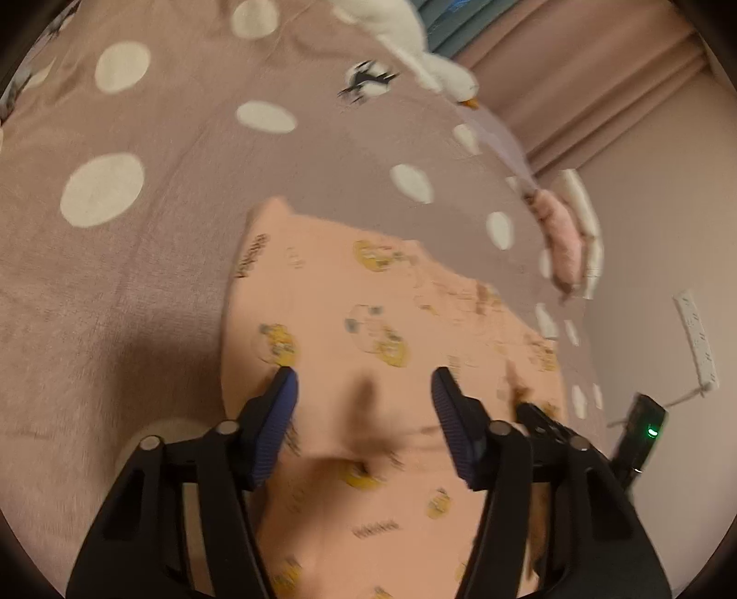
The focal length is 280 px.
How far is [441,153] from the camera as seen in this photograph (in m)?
0.35

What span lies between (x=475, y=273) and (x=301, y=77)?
32.1 cm

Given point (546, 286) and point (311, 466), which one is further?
point (546, 286)

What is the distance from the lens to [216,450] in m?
0.06

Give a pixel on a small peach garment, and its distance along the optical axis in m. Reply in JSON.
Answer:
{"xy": [369, 323], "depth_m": 0.182}

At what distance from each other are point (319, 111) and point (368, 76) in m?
0.10

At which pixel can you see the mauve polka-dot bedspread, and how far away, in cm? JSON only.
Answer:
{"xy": [138, 208], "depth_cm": 11.9}

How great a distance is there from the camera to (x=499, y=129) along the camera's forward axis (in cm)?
82.4

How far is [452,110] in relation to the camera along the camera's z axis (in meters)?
0.38

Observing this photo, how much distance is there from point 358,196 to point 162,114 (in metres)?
0.20

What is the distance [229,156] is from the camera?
0.18 metres

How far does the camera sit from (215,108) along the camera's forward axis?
0.612 feet

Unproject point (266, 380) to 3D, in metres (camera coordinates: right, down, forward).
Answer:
(-0.049, 0.037, 0.126)

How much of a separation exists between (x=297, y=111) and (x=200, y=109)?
0.358ft

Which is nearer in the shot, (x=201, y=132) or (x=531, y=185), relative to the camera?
(x=201, y=132)

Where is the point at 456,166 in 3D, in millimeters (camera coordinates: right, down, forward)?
(129, -202, 370)

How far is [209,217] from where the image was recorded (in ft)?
0.48

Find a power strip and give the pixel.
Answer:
[696, 341]

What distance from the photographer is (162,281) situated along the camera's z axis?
0.12 meters

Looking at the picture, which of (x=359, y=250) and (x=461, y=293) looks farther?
(x=461, y=293)
